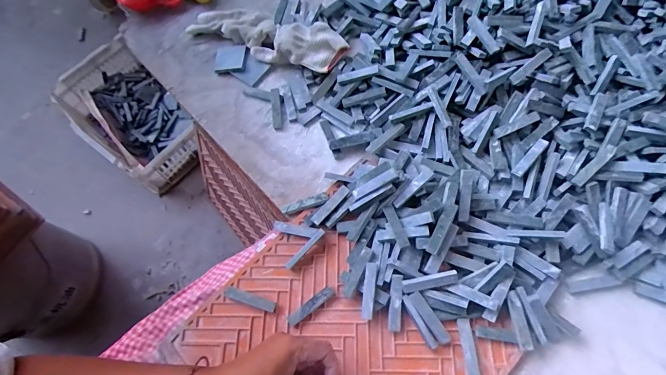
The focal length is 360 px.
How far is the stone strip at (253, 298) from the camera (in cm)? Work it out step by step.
Endpoints: (224, 290), (275, 308)
Physical size ≈ 6.6 cm
Size in pixels = √((275 − 224)² + (308 − 290)²) = 54 px
Distance = focal length × physical size / size in pixels = 360 × 6.6 / 54 = 44.0 cm
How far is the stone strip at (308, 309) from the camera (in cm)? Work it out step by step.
Endpoints: (288, 323), (332, 288)
Physical size ≈ 6.9 cm
Size in pixels = √((332 − 288)² + (323 − 288)²) = 56 px
Distance = focal length × physical size / size in pixels = 360 × 6.9 / 56 = 44.4 cm
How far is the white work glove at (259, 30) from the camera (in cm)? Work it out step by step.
Endpoints: (190, 25), (344, 54)
Physical size ≈ 24.5 cm
Size in pixels = √((344 − 190)² + (54 − 25)²) = 157 px
Distance = focal length × physical size / size in pixels = 360 × 24.5 / 157 = 56.2 cm
